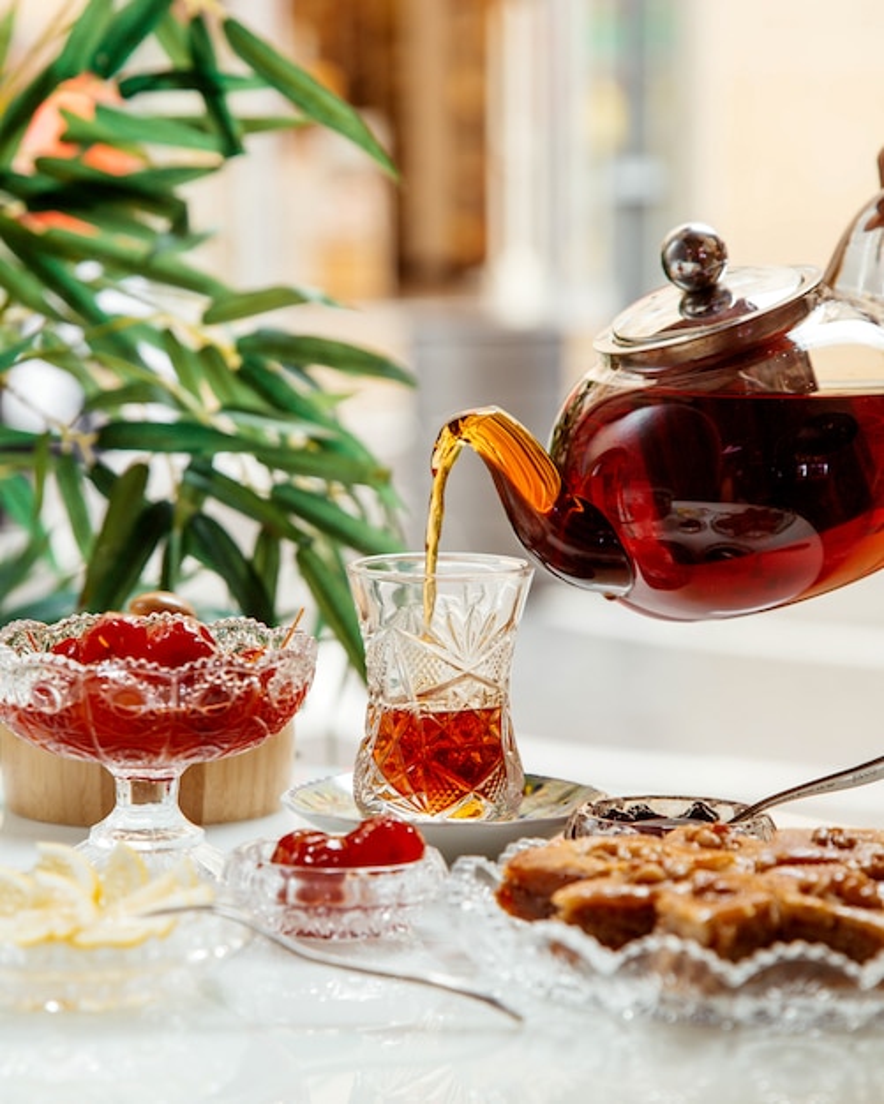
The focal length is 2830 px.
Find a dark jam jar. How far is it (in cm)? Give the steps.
Pixel: (660, 817)
Opposite edges: (570, 817), (768, 817)
Size in pixels = 768 - 570 = 198 px
Physical size ≈ 7.1 cm
Distance from the camera = focal length · physical size / size in pixels = 2830 · 7.1 / 198 = 101.5 cm
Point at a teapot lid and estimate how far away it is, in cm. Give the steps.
Pixel: (706, 304)
Opposite edges: (597, 339), (819, 272)
Size in pixels = √((819 - 597)² + (339 - 272)²) = 232 px
Physical size ≈ 8.4 cm
Distance from the camera = focal length · physical size / size in pixels = 2830 · 8.4 / 232 = 102.5 cm
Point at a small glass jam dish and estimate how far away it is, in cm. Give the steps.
Pixel: (332, 893)
Opposite edges: (228, 887), (433, 898)
Size in pixels = √((433 - 228)² + (898 - 887)²) = 205 px
Physical size ≈ 6.6 cm
Distance from the camera = focal length · physical size / size in pixels = 2830 · 6.6 / 205 = 91.1 cm
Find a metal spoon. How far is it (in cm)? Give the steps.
Pixel: (343, 963)
Opposite edges: (145, 914), (523, 1016)
Size in pixels = √((523 - 145)² + (1016 - 914)²) = 392 px
Physical size ≈ 11.9 cm
Distance from the camera = focal length · physical size / size in pixels = 2830 · 11.9 / 392 = 85.9 cm
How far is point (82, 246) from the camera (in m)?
1.370
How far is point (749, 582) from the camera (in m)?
1.025
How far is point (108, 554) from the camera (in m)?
1.276
